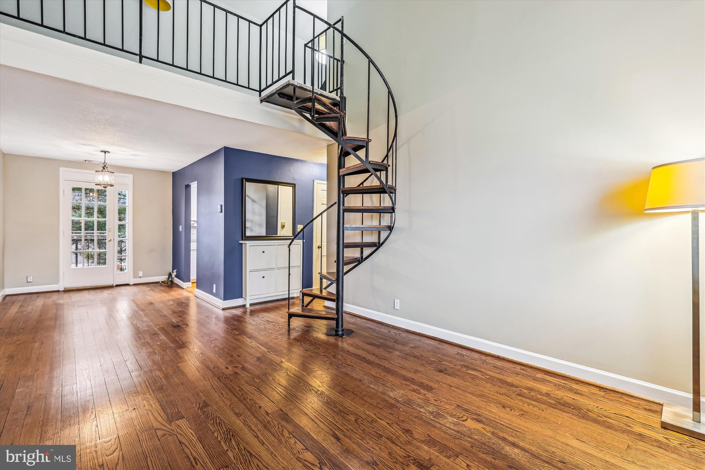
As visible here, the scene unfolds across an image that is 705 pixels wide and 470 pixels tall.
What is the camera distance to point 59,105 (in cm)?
312

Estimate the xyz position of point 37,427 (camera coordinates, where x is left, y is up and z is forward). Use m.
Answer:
(1.90, -1.16, 1.83)

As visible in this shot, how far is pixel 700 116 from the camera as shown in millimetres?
2076

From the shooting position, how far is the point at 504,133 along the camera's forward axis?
2924 millimetres

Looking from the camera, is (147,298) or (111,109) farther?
(147,298)

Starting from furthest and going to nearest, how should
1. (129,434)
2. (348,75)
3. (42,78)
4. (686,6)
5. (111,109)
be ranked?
(348,75) → (111,109) → (42,78) → (686,6) → (129,434)

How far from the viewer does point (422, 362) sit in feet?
9.23

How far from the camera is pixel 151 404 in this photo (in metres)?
2.10

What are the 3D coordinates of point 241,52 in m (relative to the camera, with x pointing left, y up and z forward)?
(1.81, 2.97, 4.95)

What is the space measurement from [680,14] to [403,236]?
110 inches

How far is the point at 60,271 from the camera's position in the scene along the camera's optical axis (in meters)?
5.76

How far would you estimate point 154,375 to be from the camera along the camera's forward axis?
99.2 inches

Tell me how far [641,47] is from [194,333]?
4919 millimetres

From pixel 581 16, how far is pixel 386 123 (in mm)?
2078

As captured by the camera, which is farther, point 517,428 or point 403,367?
point 403,367

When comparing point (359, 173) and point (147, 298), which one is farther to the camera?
point (147, 298)

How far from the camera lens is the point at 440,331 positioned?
11.1 ft

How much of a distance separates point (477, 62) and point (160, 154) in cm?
508

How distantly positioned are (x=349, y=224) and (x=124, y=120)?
2.95m

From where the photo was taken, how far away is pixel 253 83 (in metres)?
5.14

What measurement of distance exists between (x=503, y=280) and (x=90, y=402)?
346 cm

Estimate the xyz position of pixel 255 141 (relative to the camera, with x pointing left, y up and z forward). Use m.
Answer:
(1.42, 1.37, 4.46)

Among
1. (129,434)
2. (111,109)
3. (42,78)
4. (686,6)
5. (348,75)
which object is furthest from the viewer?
(348,75)
